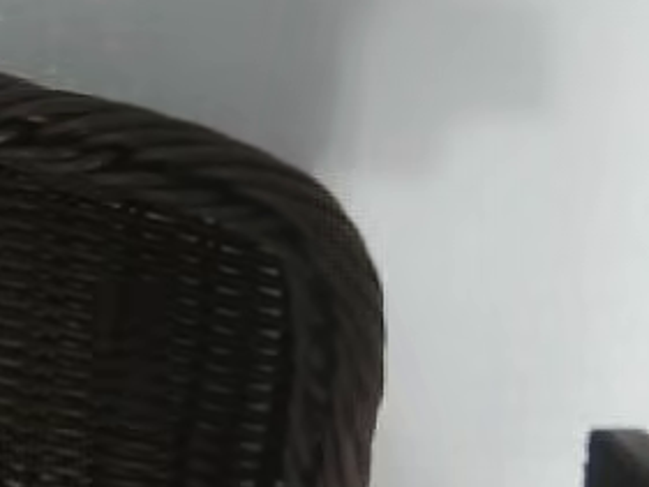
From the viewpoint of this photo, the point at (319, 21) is 32.8cm away.
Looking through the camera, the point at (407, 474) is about 33.2cm away.
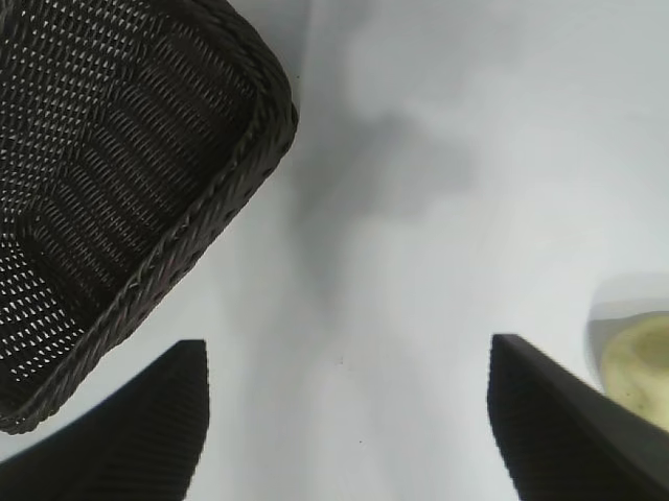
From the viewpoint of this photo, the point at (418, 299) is 32.5cm away.
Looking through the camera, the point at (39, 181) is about 37.4cm away.
